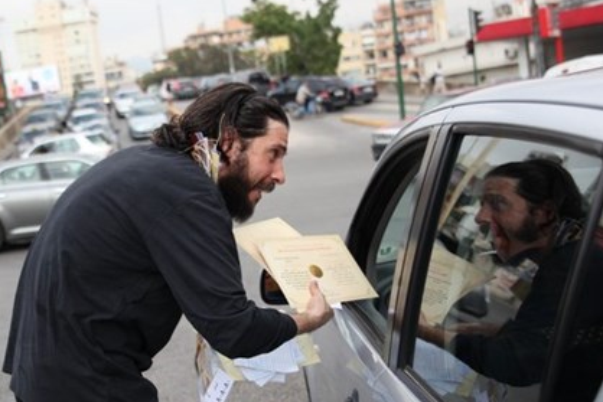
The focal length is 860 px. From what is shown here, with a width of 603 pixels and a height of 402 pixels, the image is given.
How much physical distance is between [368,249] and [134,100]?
53.4 meters

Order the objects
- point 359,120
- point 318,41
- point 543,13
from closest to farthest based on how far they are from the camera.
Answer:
1. point 359,120
2. point 543,13
3. point 318,41

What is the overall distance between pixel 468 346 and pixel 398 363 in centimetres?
18

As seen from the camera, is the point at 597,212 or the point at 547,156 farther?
the point at 547,156

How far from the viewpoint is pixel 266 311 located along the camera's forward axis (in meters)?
2.15

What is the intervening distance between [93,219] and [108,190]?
0.08 metres

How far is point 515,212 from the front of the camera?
217 cm

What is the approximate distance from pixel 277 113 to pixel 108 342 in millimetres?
741

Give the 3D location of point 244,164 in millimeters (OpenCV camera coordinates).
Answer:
(-149, -94, 2256)

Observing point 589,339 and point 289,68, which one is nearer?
point 589,339

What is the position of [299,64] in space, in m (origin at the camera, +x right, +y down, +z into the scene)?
(-0.21, -9.56, 61.47)

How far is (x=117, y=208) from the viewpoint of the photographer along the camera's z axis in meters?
2.07

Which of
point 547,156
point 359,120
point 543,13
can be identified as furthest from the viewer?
point 543,13

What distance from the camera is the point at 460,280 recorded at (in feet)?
7.53

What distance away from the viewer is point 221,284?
2035mm

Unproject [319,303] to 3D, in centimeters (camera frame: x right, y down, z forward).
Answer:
(5, 27, 229)

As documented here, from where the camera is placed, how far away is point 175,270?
2.02 m

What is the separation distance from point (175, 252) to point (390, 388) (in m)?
0.64

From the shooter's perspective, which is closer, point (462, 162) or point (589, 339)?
point (589, 339)

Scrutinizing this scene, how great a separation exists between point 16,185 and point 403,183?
11497mm

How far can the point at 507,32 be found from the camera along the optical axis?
2099 inches

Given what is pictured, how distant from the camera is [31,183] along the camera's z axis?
13.4 metres

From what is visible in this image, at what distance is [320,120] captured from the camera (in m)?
37.3
